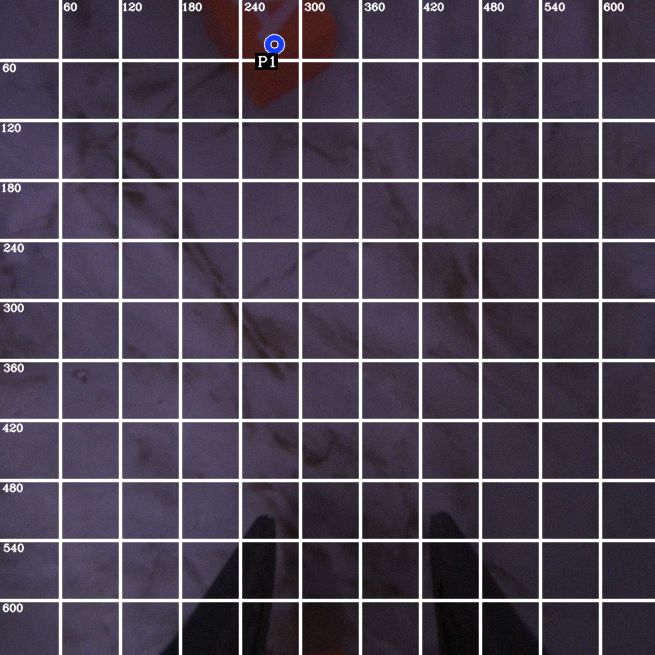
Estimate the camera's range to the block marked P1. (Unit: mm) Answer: 106 mm
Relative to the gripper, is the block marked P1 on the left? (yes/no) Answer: yes
